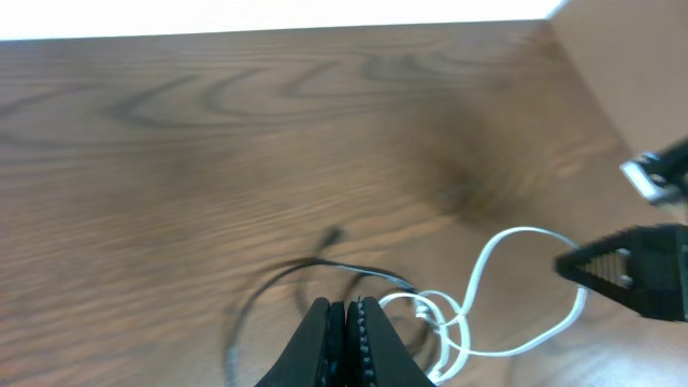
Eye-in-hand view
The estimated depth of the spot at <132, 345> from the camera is 12 in.
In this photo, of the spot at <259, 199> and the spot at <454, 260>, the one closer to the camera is the spot at <259, 199>.
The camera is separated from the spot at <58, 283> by 12 in.
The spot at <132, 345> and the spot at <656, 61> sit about 37 in from each other.
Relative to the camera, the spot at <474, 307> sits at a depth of 18 in.
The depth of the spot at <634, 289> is 10 in.
